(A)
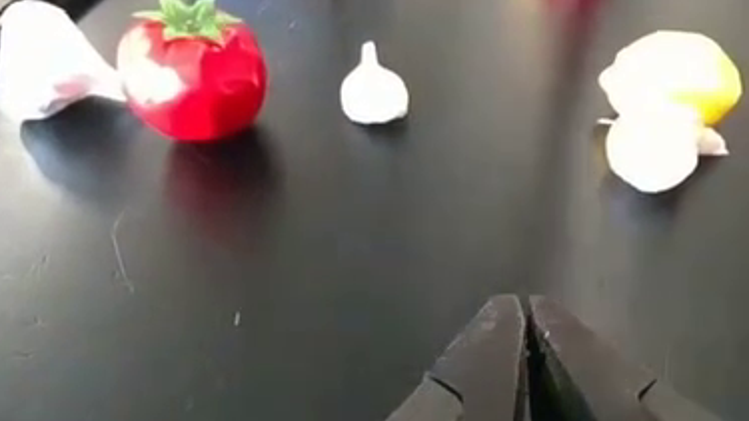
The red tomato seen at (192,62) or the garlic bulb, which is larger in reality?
the red tomato
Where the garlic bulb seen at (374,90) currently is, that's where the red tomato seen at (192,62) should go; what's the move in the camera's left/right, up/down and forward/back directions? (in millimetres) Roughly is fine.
78 mm right, 5 mm down, 42 mm forward
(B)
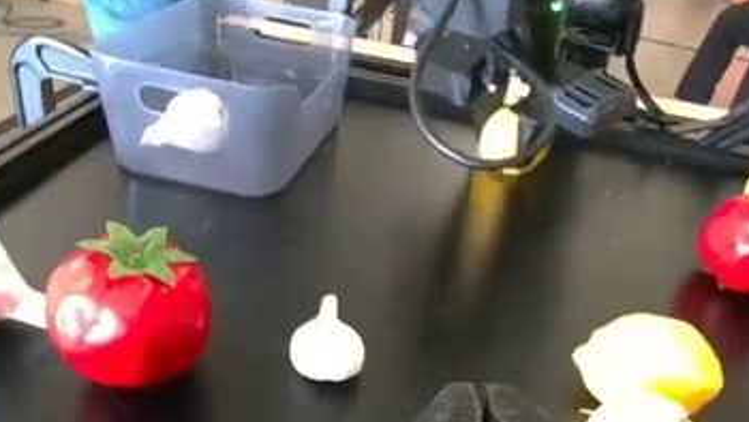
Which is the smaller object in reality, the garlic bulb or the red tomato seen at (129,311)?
the garlic bulb
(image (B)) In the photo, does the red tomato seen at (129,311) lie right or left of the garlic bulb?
left
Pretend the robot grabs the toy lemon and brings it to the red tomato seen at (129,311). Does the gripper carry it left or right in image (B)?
left
